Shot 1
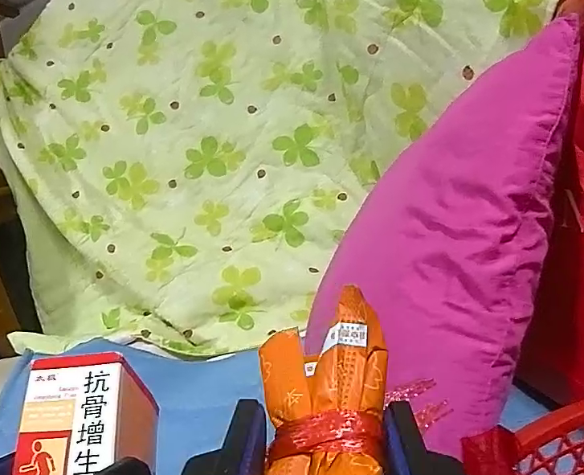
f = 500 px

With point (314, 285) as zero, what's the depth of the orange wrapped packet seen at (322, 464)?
-811 mm
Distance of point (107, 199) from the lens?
1056 mm
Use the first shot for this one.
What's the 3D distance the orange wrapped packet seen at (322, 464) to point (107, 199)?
1050 mm
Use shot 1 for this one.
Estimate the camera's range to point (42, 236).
1122 mm
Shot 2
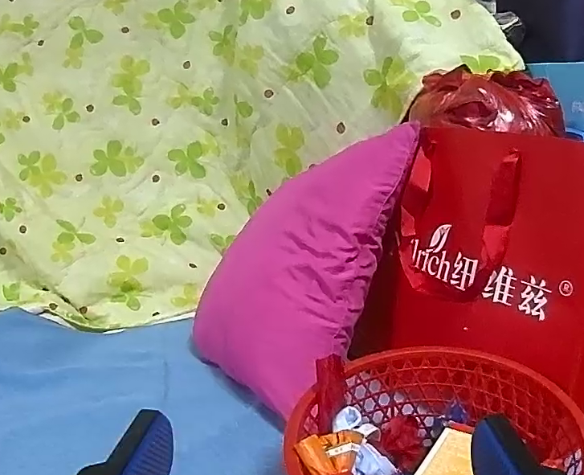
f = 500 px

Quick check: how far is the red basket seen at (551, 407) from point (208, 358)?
513 mm
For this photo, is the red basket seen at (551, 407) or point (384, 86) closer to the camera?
The red basket seen at (551, 407)
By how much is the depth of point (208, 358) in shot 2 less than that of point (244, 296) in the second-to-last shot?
198 mm
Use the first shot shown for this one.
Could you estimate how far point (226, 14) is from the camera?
1026 mm
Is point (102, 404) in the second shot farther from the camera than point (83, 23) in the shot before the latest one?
No
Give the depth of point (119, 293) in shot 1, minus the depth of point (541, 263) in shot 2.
658 mm
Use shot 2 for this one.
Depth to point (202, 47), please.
1176 mm
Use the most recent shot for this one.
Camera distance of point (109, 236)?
1128 mm
